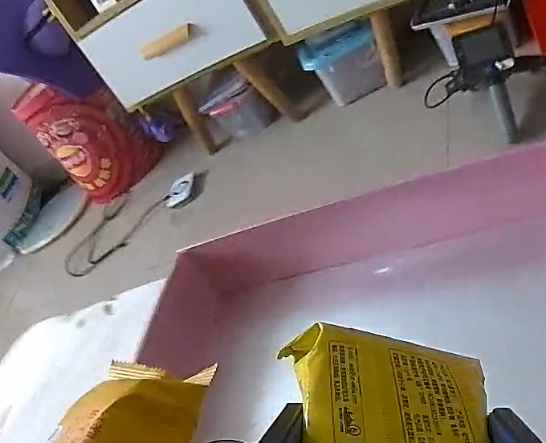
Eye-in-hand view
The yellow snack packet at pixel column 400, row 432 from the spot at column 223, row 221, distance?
101.9 cm or so.
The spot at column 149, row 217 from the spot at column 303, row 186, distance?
40.6 cm or so.
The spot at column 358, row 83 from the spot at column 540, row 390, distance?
99.4 cm or so.
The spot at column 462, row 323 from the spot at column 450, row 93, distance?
75.9 cm or so.
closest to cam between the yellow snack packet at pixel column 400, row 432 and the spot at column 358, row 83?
Pretty sure it's the yellow snack packet at pixel column 400, row 432.
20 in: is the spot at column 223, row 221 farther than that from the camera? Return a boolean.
true
